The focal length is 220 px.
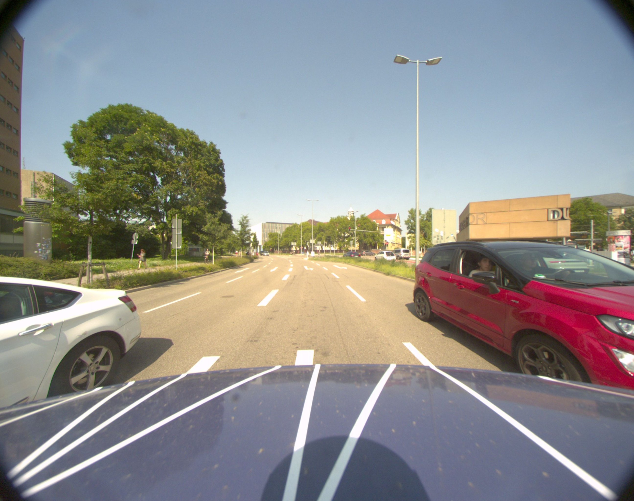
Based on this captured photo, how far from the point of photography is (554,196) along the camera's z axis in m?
24.9

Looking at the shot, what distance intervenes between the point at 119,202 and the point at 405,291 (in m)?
12.0

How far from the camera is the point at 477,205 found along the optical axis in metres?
28.2

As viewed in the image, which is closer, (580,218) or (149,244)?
(149,244)

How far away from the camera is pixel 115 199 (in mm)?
8611

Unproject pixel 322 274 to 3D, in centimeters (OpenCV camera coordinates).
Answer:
(30, 151, 1579)

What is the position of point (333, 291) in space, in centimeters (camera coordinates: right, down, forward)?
(65, 156, 907)

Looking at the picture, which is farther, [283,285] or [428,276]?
[283,285]

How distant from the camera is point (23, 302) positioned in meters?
2.07

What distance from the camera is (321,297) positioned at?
7868 mm

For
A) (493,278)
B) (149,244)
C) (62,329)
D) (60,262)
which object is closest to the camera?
(62,329)

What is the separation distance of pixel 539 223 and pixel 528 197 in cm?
323

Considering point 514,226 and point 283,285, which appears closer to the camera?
point 283,285

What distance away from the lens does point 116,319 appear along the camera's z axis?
2.83 meters

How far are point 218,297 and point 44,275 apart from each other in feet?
33.5

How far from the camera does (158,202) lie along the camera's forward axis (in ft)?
82.4

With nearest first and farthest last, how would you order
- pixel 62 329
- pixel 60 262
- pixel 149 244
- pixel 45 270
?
pixel 62 329
pixel 45 270
pixel 60 262
pixel 149 244

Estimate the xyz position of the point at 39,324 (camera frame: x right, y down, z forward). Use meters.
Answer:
(-2.74, 0.70, 2.19)

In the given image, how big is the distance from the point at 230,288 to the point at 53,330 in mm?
8875

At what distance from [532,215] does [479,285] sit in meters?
31.9

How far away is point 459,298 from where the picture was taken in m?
3.36

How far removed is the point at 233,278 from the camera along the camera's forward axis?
14572 millimetres

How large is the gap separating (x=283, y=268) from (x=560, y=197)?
3142 cm
